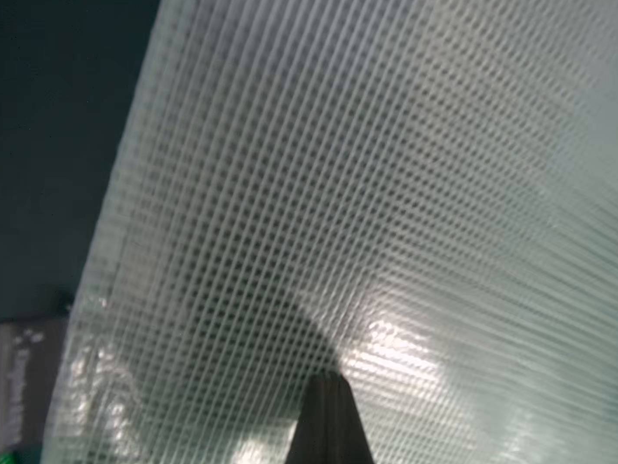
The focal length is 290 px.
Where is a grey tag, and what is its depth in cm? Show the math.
Position in the image: (22, 383)
Endpoints: (19, 448), (29, 317)
Span in pixels = sqrt((29 - 19)^2 + (448 - 317)^2) = 131 px
Real span ≈ 3.6 cm
Distance from the camera = focal length * real span / span in pixels = 290 * 3.6 / 131 = 8.0 cm
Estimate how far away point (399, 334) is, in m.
0.097
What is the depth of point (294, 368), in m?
0.091
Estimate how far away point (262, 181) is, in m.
0.079
